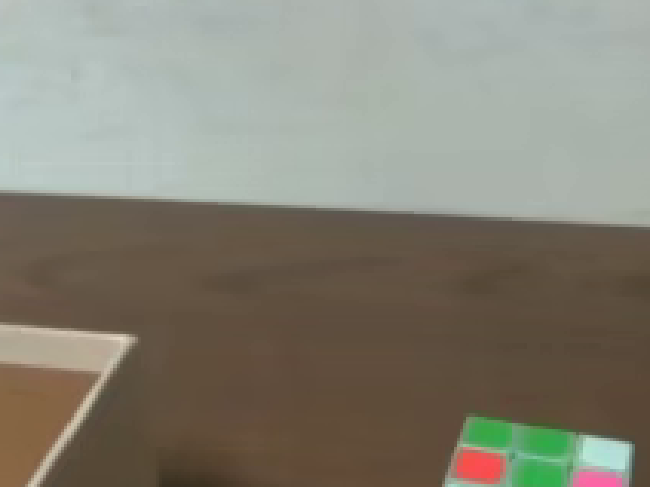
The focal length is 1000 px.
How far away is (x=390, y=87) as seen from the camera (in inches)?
23.70

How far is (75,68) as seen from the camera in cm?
62.8

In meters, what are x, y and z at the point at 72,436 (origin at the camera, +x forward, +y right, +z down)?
(0.240, -0.060, 0.047)

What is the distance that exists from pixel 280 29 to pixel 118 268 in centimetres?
16.7

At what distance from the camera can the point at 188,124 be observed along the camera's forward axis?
24.84 inches

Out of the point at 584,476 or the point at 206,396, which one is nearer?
the point at 584,476

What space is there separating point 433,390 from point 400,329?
58 mm

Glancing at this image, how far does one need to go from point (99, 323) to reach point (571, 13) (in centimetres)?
31.0

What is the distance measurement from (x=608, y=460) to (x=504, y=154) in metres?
0.332

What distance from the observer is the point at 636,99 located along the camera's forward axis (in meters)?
0.581

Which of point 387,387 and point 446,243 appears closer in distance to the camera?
point 387,387

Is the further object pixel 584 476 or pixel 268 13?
pixel 268 13

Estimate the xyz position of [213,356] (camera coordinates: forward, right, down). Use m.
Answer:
(0.477, -0.052, 0.055)

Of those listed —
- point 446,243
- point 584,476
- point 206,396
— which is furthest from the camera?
point 446,243

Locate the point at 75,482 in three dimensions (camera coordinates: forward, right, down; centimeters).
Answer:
(24.3, -6.1, 5.9)

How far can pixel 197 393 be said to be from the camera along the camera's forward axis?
0.446 meters

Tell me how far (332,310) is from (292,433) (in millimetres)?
112

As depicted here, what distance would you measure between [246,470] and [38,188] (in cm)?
33.4

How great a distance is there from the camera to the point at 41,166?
0.658m

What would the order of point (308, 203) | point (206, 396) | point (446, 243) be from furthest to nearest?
point (308, 203) > point (446, 243) > point (206, 396)

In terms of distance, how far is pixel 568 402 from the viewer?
433 millimetres

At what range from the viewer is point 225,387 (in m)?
0.451

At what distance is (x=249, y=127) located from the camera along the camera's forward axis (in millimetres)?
626
